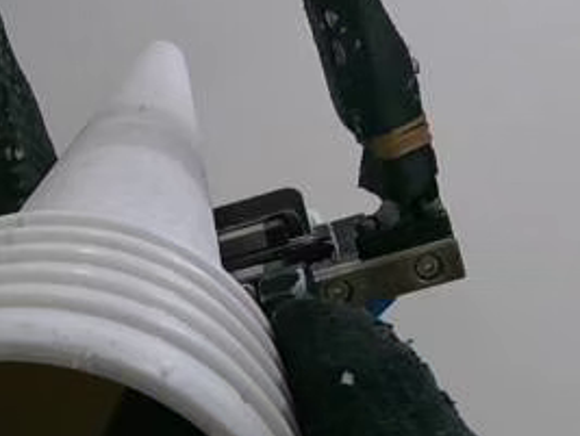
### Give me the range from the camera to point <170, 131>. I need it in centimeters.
Depth: 18.4 cm.

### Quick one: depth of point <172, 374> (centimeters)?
Roughly 6.0 cm.

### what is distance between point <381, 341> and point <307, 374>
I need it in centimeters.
Estimated: 0.7 cm.

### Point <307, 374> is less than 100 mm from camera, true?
Yes.

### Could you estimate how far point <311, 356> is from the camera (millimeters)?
75 mm, roughly.

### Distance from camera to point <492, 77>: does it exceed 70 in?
No.

